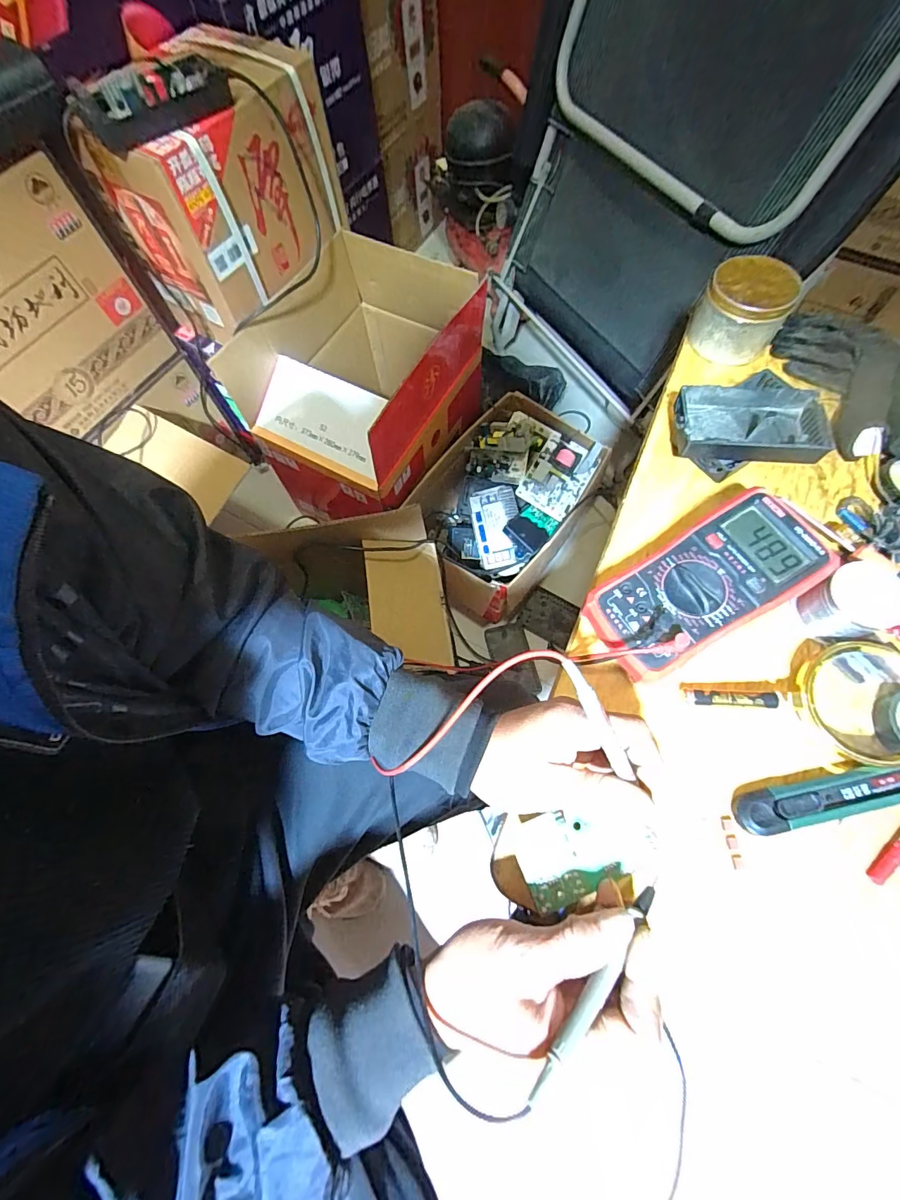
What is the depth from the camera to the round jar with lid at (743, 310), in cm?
48.2
